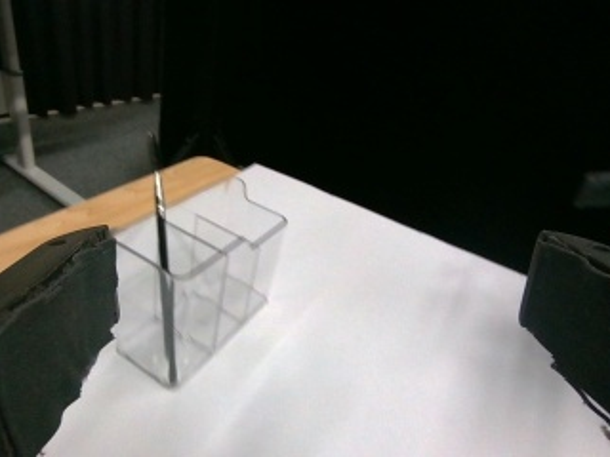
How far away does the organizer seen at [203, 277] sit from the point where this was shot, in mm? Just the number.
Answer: 240
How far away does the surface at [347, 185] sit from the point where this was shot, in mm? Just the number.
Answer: 1296
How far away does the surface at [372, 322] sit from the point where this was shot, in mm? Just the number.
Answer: 383
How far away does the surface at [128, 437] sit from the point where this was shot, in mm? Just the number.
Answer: 246
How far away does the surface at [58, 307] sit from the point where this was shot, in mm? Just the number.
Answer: 65
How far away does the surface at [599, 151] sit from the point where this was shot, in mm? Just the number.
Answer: 929
